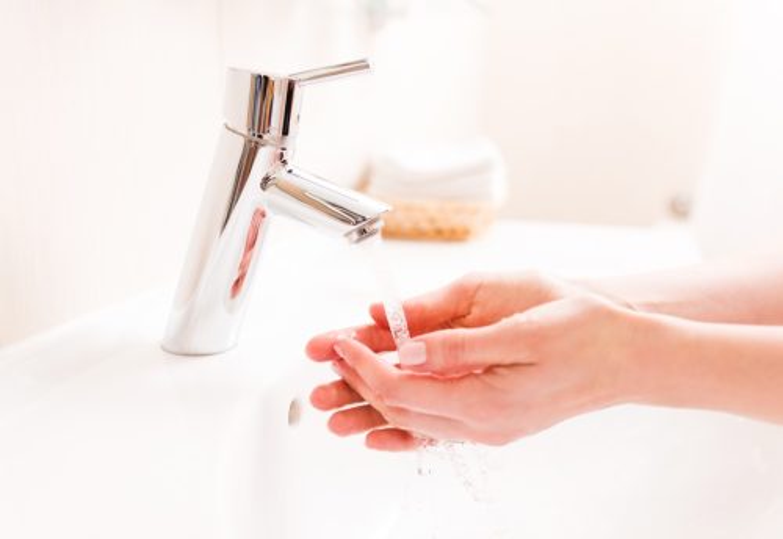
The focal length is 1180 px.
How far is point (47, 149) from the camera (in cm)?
61.5
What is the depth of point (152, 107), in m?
0.690
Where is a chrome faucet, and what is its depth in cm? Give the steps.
Pixel: (251, 207)
Opposite edges: (194, 354), (313, 69)
Apparent size = √((313 - 194)² + (354 - 69)²) = 309 px
Physical size ≈ 16.0 cm
Depth = focal length × physical size / apparent size = 1180 × 16.0 / 309 = 61.1 cm
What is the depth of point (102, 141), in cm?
65.2
